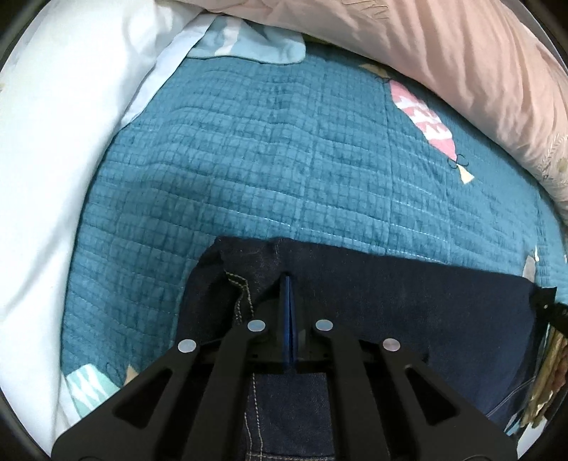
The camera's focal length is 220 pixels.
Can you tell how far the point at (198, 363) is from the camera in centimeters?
5.9 cm

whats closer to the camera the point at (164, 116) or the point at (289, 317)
the point at (289, 317)

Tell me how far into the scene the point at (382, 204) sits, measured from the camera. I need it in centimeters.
14.1 cm

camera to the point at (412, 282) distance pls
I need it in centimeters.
12.0 cm

